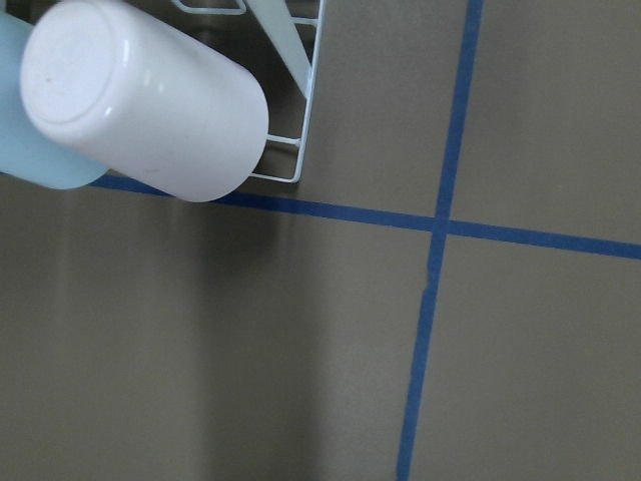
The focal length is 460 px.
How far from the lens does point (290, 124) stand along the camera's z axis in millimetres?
316

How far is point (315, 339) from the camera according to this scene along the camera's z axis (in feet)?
1.081

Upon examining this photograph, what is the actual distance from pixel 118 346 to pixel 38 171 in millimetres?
178

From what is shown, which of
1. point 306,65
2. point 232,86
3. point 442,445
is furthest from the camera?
point 442,445

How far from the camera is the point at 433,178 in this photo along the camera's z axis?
311mm

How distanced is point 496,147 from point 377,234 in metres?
0.097

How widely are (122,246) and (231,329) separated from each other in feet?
0.327

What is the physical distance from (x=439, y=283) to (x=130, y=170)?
0.694 feet

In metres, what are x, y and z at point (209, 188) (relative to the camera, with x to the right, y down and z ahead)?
(-0.054, -0.024, 0.224)

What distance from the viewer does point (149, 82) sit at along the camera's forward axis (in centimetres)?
16.6

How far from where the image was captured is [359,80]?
1.017 feet

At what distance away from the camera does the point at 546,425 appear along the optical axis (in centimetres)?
32.0

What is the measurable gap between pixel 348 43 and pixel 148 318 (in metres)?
0.239

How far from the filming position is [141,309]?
1.112ft

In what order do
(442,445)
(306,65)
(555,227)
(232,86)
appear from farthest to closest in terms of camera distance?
1. (442,445)
2. (555,227)
3. (306,65)
4. (232,86)

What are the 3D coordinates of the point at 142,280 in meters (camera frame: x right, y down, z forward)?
(-0.130, 0.030, 0.337)

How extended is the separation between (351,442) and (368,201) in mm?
173

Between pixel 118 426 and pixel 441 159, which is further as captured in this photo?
pixel 118 426

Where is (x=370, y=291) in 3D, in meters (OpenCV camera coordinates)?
(0.034, 0.036, 0.323)

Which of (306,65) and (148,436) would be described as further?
(148,436)

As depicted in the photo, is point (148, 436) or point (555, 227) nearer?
point (555, 227)

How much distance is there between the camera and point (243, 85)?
218 millimetres

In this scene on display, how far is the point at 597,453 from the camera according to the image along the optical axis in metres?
0.319
